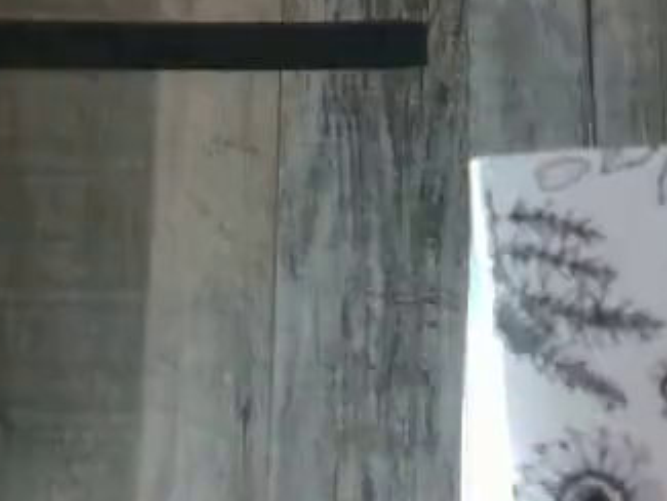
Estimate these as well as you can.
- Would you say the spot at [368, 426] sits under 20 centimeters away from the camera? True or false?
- false
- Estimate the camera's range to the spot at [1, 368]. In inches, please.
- 18.6 inches
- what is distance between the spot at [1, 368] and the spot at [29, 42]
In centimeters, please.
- 12.2 centimeters
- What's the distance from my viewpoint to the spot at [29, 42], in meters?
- 0.484 meters
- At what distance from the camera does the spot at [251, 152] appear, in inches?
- 18.7 inches
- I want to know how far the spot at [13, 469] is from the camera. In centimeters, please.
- 46.8 centimeters
